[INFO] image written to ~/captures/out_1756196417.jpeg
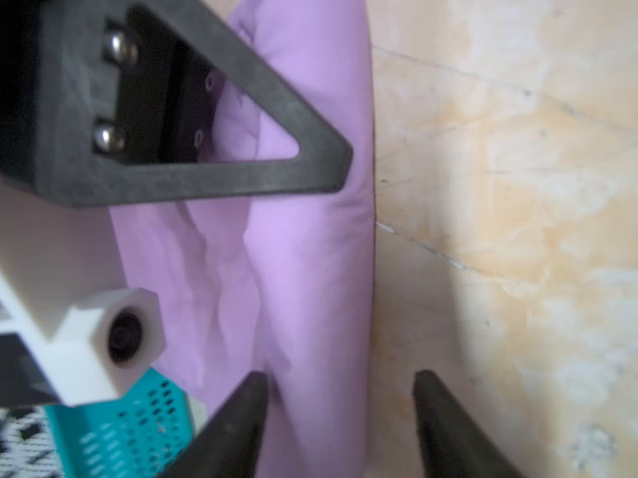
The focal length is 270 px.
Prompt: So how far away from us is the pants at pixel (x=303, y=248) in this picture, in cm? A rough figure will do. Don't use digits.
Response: eight centimetres

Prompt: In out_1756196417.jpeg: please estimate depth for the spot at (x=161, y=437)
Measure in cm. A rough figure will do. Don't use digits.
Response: thirty-one centimetres

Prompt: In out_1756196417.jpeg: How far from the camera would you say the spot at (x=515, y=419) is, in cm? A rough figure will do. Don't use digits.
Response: nine centimetres

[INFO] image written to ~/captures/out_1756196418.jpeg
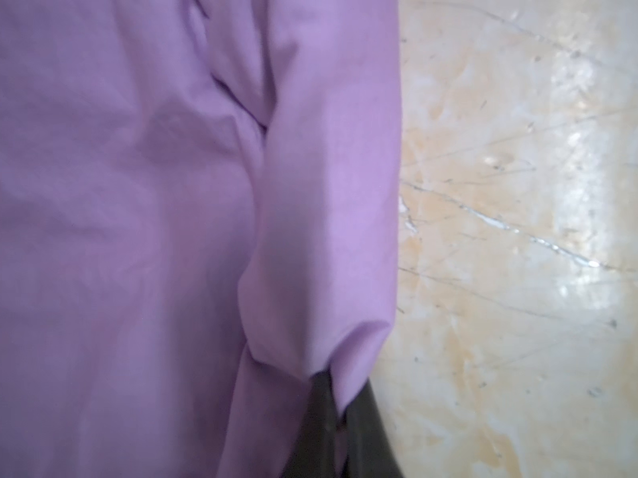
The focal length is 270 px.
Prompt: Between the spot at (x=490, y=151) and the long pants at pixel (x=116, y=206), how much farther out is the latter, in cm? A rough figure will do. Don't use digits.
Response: six centimetres

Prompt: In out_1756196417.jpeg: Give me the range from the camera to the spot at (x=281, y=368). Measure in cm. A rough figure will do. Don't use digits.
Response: nine centimetres

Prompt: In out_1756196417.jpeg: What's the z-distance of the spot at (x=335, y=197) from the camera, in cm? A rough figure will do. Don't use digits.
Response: nine centimetres

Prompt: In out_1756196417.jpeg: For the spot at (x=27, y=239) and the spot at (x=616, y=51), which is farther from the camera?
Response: the spot at (x=27, y=239)

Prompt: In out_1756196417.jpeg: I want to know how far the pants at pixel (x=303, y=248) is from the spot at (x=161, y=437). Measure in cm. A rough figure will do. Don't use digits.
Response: thirty-five centimetres

